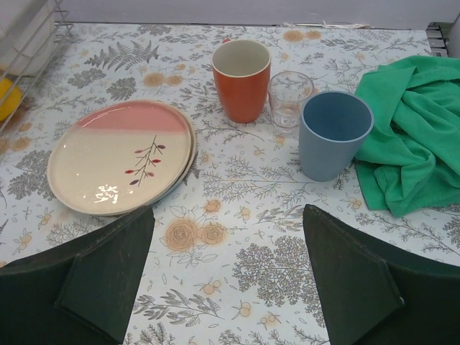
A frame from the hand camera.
Sorting the orange mug and the light-blue cup by pixel row counted from the top, smallest first, which ends up first in the list: the orange mug or the light-blue cup? -> The orange mug.
From the camera's view, which of right or left makes the statement 'the light-blue cup lies to the ___ of the orange mug' true? -> Right.
Scanning the photo bottom row first and moving up, which gets encountered later, the light-blue cup or the orange mug? -> The orange mug.
Dragging the light-blue cup to the left in the image: away from the centre or toward the centre? -> Toward the centre.
